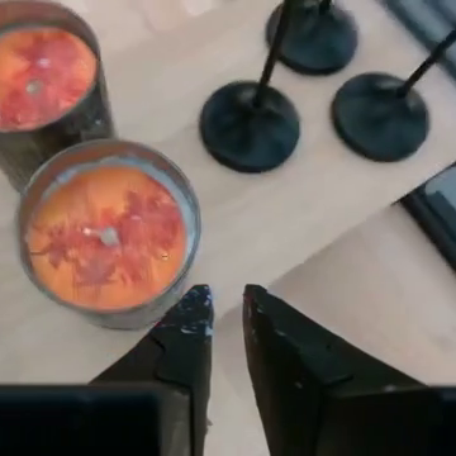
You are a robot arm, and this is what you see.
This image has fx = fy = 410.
how wide the orange-topped round candle tin at (108,222) is?
A. 4.4cm
B. 2.5cm
C. 1.4cm
D. 7.7cm
D
Estimate how far from the lens the orange-topped round candle tin at (108,222) is.
A. 18.7cm
B. 10.8cm
A
